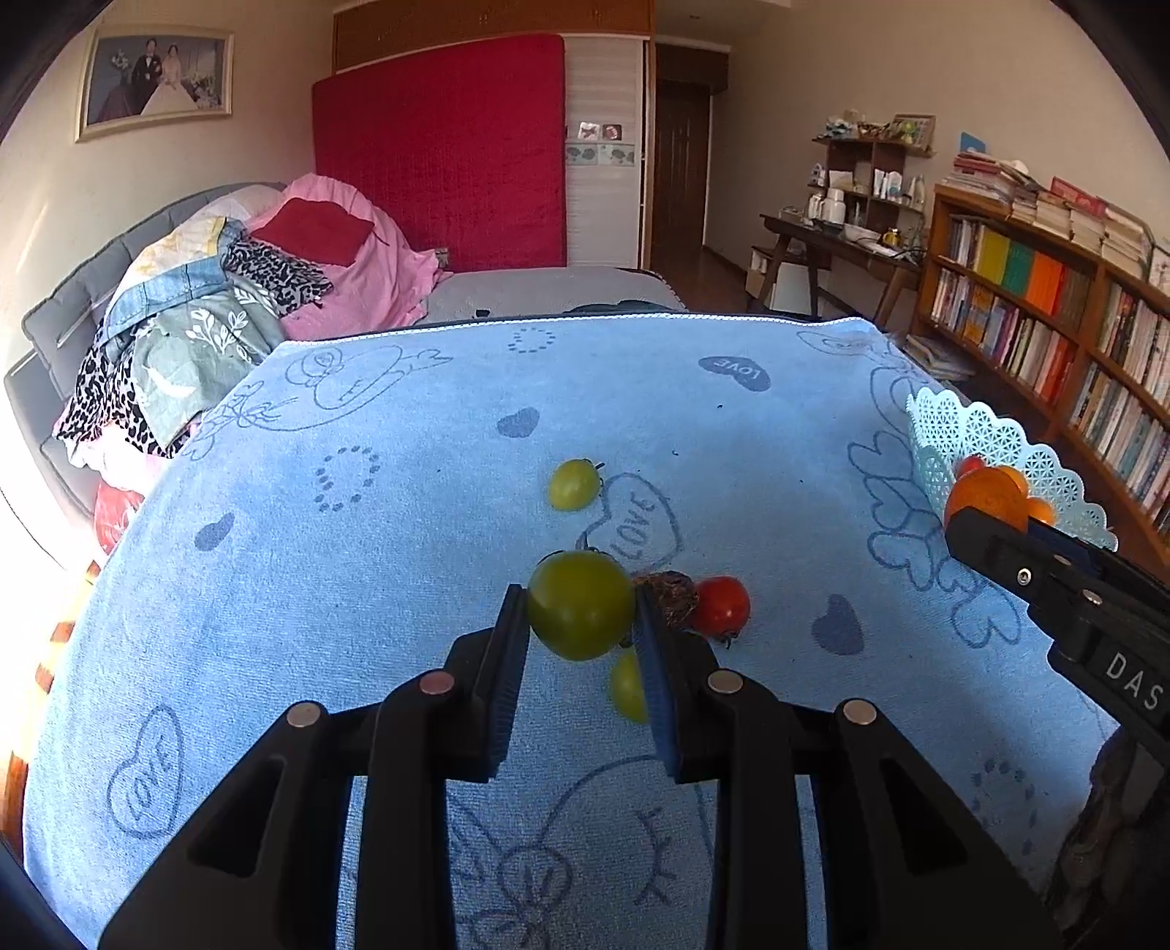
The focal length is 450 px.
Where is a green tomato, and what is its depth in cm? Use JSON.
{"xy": [580, 603], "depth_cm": 10.8}
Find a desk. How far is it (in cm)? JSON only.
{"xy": [827, 242], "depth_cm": 159.7}
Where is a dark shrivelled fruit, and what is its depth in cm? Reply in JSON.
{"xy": [673, 596], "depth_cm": 17.5}
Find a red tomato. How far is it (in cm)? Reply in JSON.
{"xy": [722, 605], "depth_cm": 18.4}
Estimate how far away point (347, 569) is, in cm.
21.6
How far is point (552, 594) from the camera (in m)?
0.11
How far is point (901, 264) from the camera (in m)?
1.26
